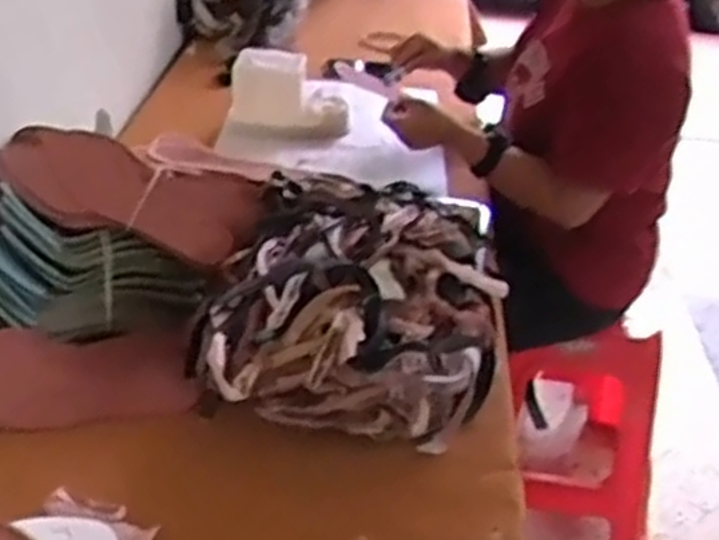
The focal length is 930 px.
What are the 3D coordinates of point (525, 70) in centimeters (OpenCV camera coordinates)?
(26.3, -31.6, 147.4)

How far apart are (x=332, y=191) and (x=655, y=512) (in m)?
0.984

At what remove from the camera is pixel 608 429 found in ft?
6.570

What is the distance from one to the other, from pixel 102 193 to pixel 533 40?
0.825 m

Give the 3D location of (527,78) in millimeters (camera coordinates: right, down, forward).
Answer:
(263, -301, 1465)

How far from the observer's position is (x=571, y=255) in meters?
1.349

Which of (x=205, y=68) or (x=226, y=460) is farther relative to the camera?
(x=205, y=68)

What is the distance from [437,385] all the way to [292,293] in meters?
0.168

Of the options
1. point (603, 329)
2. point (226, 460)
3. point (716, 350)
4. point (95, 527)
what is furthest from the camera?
point (716, 350)

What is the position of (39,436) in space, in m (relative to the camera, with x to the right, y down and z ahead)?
(-0.327, 0.170, 0.957)

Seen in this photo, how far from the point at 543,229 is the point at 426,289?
429 mm

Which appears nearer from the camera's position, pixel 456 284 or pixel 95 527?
pixel 95 527

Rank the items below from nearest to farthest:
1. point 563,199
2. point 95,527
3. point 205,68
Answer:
1. point 95,527
2. point 563,199
3. point 205,68

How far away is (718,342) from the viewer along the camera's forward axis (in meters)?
2.275

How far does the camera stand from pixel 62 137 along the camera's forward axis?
42.35 inches

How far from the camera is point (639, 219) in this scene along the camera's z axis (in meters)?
1.334

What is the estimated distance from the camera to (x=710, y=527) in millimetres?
1712

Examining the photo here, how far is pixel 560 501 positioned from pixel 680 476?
283mm

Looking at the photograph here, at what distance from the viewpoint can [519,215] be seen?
1.345m

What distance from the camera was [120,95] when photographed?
1.533 m

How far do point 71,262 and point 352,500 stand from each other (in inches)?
15.45

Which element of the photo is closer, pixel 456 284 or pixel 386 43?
pixel 456 284

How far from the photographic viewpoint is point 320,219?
1007mm
